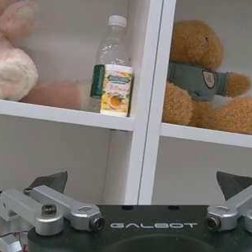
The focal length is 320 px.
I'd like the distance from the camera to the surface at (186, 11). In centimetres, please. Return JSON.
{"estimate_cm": 69.7}
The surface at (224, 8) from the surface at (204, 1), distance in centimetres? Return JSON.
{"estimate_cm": 5.1}
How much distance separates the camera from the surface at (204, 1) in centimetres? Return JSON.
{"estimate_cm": 70.4}
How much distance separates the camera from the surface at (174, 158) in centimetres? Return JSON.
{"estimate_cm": 69.9}
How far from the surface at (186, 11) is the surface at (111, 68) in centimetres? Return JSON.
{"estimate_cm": 31.9}
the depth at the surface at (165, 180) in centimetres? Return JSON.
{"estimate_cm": 69.6}
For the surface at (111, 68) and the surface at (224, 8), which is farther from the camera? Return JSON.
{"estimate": "surface at (224, 8)"}
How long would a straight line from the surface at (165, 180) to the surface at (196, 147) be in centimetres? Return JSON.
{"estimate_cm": 10.1}
